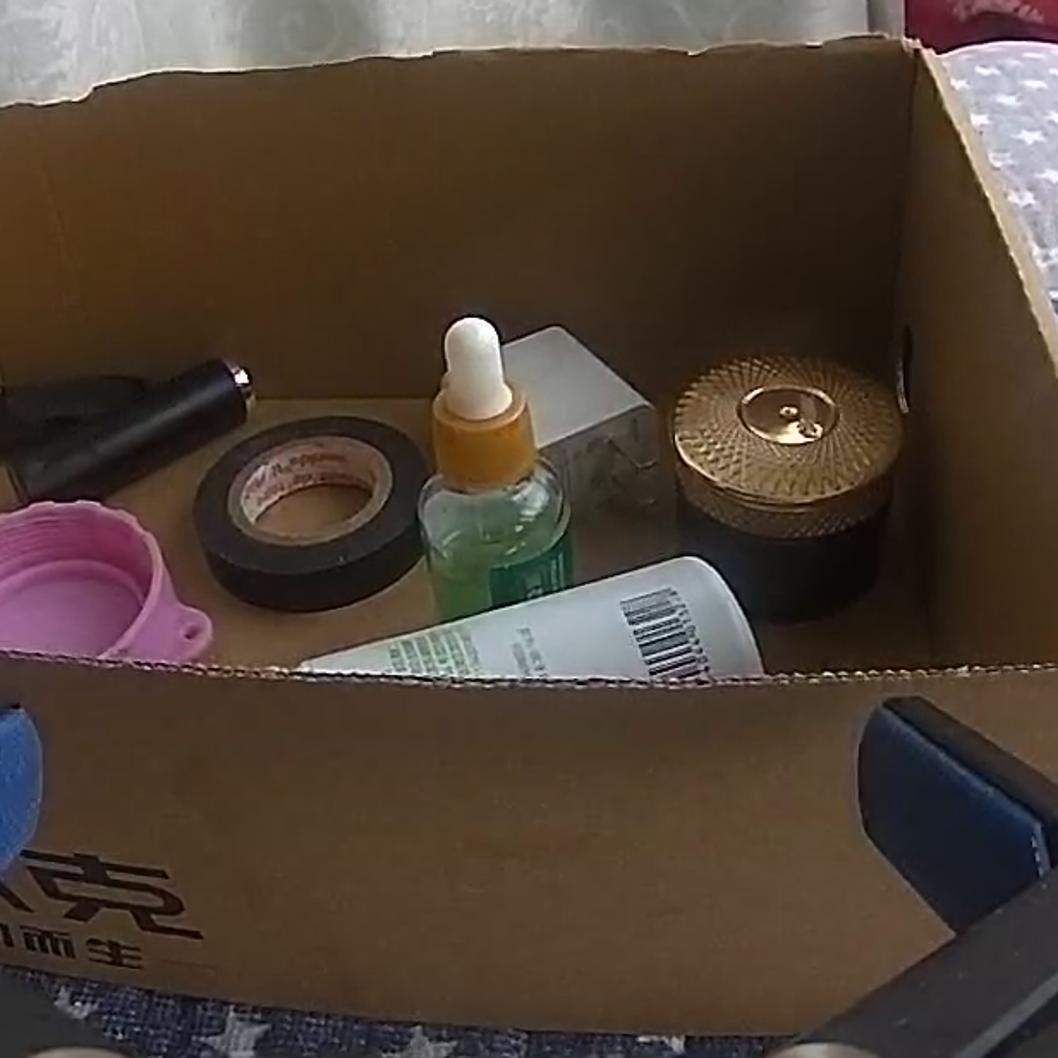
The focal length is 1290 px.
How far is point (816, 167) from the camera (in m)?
0.324
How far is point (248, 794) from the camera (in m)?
0.178
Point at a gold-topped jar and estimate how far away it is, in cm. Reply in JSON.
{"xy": [784, 445], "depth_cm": 28.6}
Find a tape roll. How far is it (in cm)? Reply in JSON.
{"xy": [277, 569], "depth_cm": 31.6}
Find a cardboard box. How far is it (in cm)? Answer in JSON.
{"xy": [583, 856], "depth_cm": 17.6}
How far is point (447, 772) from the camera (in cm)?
16.6
